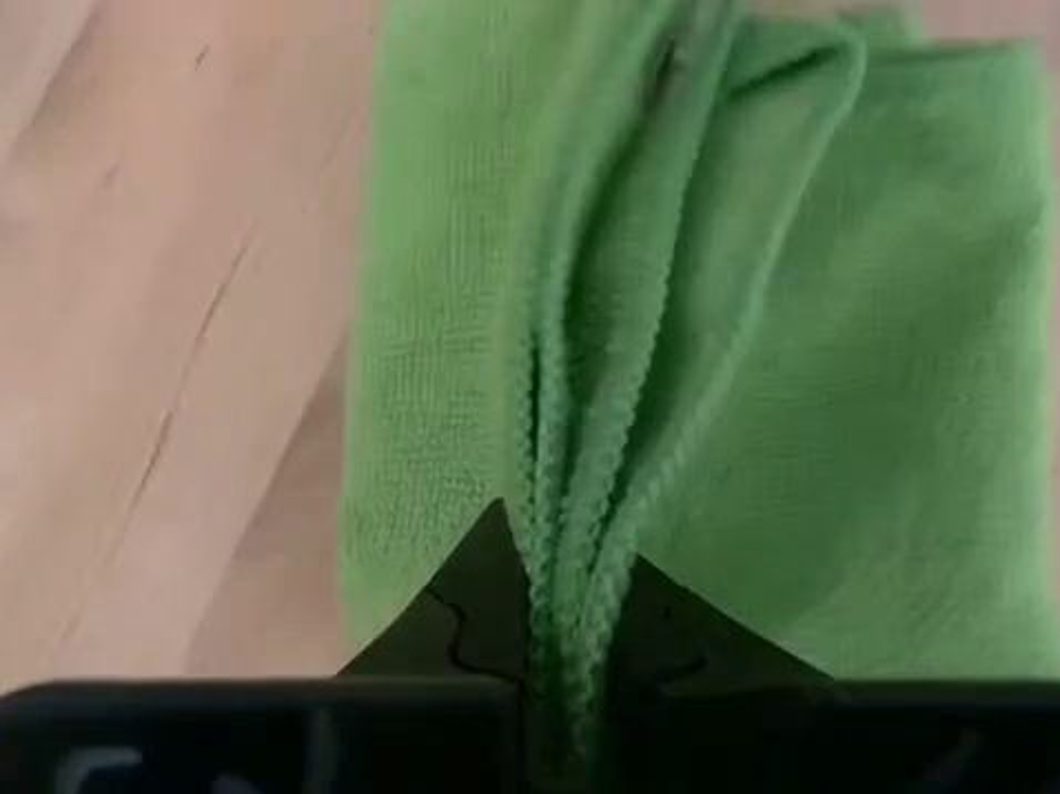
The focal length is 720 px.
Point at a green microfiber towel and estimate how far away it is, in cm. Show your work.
Position in the image: (704, 311)
Edges: (353, 370), (1045, 370)
Size in pixels = 1045 - 353 = 692 px
True size ≈ 13.5 cm
Distance from the camera = focal length · true size / size in pixels = 720 · 13.5 / 692 = 14.0 cm
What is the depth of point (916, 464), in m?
0.14
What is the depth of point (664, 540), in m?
0.14
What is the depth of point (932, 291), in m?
0.14
